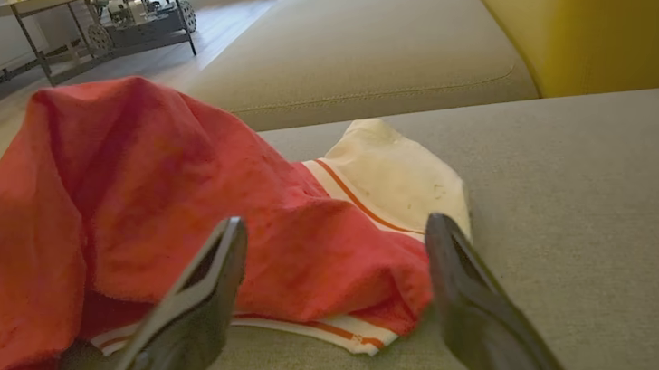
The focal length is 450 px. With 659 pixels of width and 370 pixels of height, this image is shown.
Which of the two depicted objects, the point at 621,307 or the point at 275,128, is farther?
the point at 275,128

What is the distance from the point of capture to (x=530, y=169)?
0.293 meters

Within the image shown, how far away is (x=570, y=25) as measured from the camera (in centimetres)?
46.5

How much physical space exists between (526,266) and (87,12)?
269.5 centimetres

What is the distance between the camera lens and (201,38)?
2.356 m

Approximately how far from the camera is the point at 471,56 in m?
0.565

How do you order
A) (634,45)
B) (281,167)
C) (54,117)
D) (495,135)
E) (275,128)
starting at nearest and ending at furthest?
(54,117) → (281,167) → (495,135) → (634,45) → (275,128)

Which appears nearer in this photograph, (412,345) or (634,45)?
(412,345)

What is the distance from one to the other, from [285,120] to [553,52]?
33.4 cm

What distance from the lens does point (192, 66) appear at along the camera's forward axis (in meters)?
1.941

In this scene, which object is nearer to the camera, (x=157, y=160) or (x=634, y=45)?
(x=157, y=160)

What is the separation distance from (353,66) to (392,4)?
0.971ft

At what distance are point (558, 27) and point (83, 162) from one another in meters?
0.491

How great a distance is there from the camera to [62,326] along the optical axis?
0.195 meters

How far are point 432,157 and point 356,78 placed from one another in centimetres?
32.7

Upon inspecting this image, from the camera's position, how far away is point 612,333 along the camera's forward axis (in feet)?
0.621

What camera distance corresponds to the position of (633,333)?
0.188 metres

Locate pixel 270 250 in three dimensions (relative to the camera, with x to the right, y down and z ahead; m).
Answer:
(-0.027, 0.030, 0.209)

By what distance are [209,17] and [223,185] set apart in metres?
2.858

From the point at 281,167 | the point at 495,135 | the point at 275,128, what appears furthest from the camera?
the point at 275,128

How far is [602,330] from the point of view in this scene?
19.1cm

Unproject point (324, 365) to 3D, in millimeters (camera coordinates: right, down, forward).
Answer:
(-2, 78, 199)

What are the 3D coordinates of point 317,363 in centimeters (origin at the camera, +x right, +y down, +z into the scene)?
(-0.5, 7.7, 20.1)
